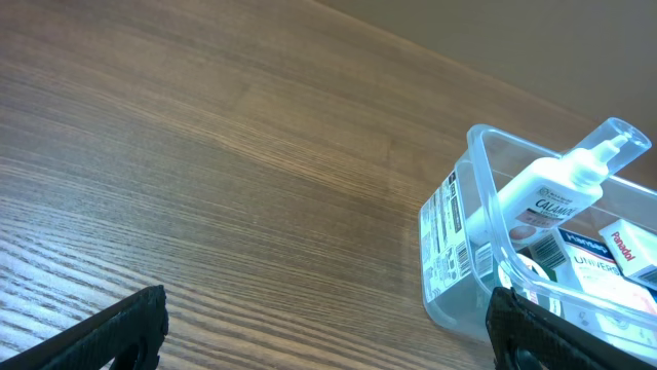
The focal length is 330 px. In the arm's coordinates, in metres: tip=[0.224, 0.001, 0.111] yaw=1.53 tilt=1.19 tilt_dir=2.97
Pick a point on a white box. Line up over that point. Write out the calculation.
White box: at (630, 241)
Going straight down, the gripper lands: below the picture
Error right in the picture ≈ 0.289 m
Error up in the picture ≈ 0.111 m
Picture right, in the arm's axes = (cos(yaw), sin(yaw)) = (cos(1.53), sin(1.53)) = (0.041, 0.999)
Picture up, in the arm's axes = (-sin(yaw), cos(yaw)) = (-0.999, 0.041)
Move = error right * picture right + error up * picture up = 0.289 * (0.041, 0.999) + 0.111 * (-0.999, 0.041) = (-0.099, 0.293) m
Goal = tip + move = (0.224, 0.001) + (-0.099, 0.293) = (0.125, 0.294) m
Distance to move = sqrt((-0.099)^2 + 0.293^2) = 0.309 m
Already lined up (within 0.02 m)? 0.309 >= 0.02, so no
